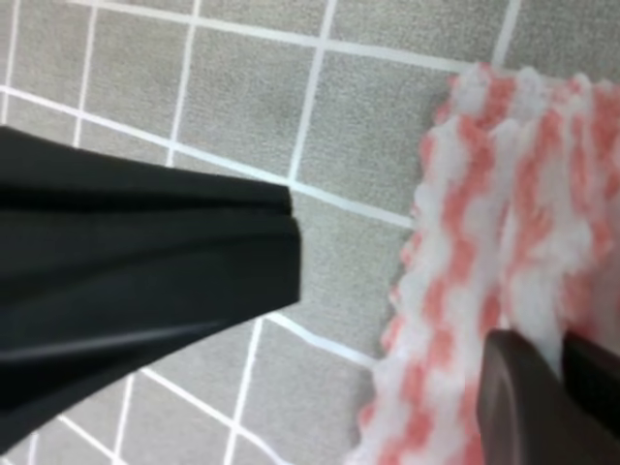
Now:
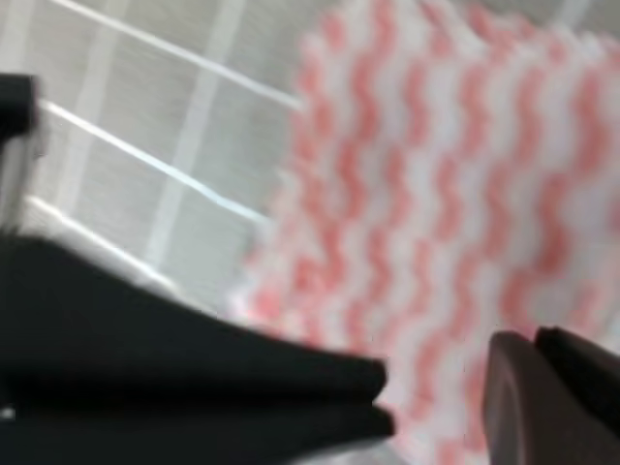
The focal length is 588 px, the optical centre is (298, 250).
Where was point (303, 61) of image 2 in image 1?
[417, 174]
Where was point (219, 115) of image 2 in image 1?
[315, 243]
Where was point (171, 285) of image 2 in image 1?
[263, 449]
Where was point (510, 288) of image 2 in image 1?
out of view
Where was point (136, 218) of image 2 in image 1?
[219, 366]
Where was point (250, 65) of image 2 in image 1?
[350, 184]
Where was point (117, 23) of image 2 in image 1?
[196, 151]
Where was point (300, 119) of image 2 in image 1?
[418, 242]
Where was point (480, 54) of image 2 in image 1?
out of view
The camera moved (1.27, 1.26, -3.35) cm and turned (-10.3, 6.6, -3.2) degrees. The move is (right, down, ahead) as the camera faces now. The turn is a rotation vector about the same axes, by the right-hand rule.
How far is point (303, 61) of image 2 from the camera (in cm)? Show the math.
In image 1: (417, 174)
Lens distortion: small
With the camera's turn undone = (417, 174) rotated by (10.3, -6.6, 3.2) degrees = (358, 70)
Shift in x = 358 − 303 = 55 px
Pixels from centre = 358 − 298 = 60 px
Depth = (focal length × move right − pixels from centre × move ahead) / shift = (588 × 1.27 − 60 × (-3.35)) / 55 = (746.76 − (-201)) / 55 = 947.76 / 55 = 17.2 cm
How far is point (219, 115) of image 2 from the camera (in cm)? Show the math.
In image 1: (315, 243)
Lens distortion: small
With the camera's turn undone = (315, 243) rotated by (10.3, -6.6, 3.2) degrees = (250, 135)
Shift in x = 250 − 219 = 31 px
Pixels from centre = 250 − 298 = -48 px
Depth = (focal length × move right − pixels from centre × move ahead) / shift = (588 × 1.27 − (-48) × (-3.35)) / 31 = (746.76 − 160.8) / 31 = 585.96 / 31 = 18.9 cm
